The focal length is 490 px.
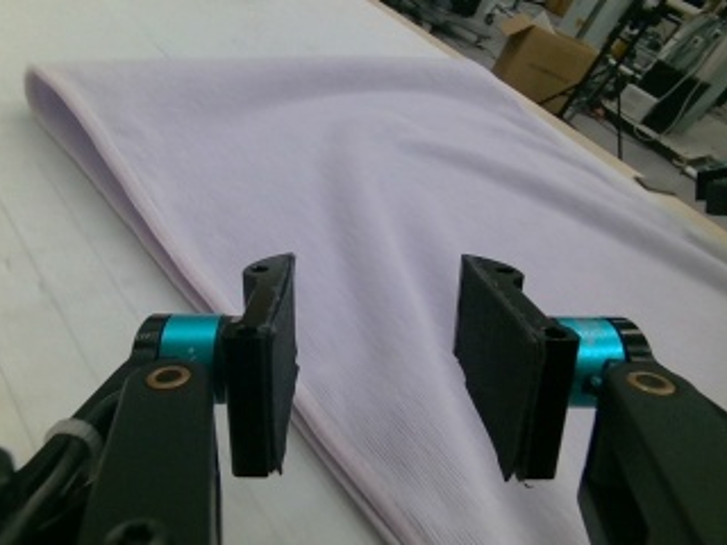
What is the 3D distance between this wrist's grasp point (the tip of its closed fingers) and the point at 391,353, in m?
0.076

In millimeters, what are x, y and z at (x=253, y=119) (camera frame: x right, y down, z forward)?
(-59, -81, 258)

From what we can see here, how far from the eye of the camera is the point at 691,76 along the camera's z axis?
289.7 cm

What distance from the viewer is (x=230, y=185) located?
0.725 feet

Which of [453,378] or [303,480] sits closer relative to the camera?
[303,480]

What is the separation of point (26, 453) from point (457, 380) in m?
0.138

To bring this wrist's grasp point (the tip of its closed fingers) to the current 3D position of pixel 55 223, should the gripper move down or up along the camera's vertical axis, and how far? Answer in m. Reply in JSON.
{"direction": "up", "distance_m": 0.025}

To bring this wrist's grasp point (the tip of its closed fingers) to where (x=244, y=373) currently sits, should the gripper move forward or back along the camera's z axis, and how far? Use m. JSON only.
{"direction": "back", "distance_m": 0.041}

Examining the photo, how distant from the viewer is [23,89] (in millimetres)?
218

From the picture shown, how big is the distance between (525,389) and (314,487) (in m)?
0.083

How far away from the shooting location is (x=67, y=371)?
0.134m

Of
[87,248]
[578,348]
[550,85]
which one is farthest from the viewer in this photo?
[550,85]

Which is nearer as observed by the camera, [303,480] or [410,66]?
[303,480]

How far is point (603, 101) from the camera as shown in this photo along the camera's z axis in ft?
9.394

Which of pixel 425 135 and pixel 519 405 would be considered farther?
pixel 425 135

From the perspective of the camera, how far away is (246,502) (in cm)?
12.9

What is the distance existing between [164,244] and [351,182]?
10.7 centimetres

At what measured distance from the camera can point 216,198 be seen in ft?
0.693

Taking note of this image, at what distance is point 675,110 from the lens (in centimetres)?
294.4

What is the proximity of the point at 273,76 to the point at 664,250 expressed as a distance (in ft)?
0.934

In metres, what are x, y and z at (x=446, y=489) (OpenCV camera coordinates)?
(0.025, 0.067, 0.153)

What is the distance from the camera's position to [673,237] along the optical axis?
0.364 metres

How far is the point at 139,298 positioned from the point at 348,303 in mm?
79

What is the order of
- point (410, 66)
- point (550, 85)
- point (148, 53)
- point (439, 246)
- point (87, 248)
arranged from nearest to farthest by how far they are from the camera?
1. point (87, 248)
2. point (439, 246)
3. point (148, 53)
4. point (410, 66)
5. point (550, 85)

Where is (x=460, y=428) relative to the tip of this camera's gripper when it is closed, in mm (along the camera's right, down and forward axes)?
(31, 45, 55)

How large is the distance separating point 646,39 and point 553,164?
11.614 feet

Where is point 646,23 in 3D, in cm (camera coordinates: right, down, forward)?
(173.0, -152.8, 313.2)
